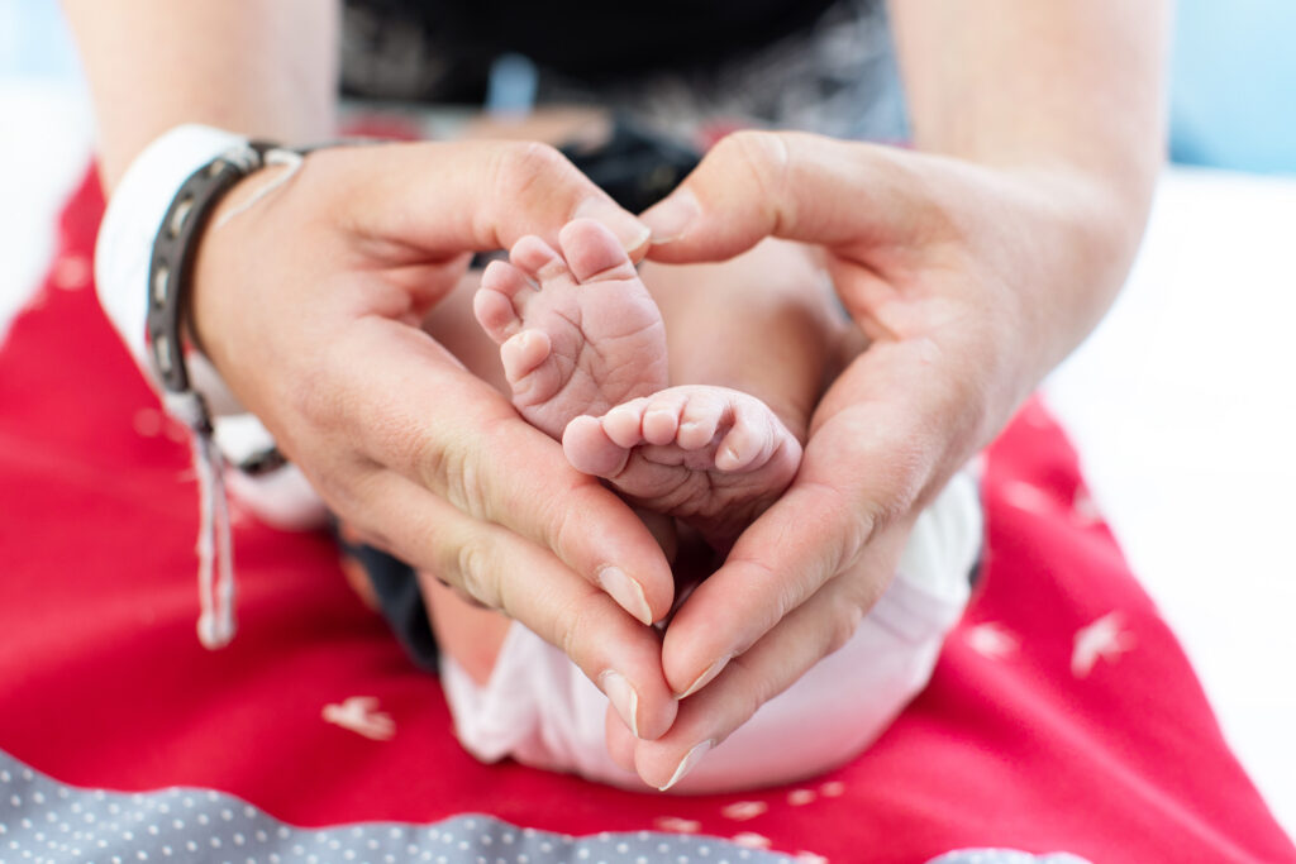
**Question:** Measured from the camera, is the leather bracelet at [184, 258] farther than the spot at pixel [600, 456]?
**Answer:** Yes

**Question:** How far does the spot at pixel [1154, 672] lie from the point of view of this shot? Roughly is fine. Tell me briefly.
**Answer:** Depth: 482 mm.

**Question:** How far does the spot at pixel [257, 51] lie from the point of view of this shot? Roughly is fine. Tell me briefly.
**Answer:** That's 492 mm.

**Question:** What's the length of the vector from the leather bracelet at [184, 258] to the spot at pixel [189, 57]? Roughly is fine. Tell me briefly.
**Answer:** Estimated: 86 mm.

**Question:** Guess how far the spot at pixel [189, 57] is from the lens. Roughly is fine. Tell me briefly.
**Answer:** Close to 480 mm.

